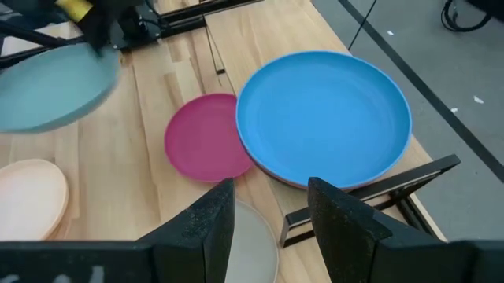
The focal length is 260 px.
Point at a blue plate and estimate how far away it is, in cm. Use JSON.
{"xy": [324, 115], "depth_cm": 33.1}
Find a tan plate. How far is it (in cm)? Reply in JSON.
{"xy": [34, 187], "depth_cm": 48.4}
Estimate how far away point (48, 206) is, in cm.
46.5
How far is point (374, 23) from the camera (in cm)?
205.2
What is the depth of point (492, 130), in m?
1.514
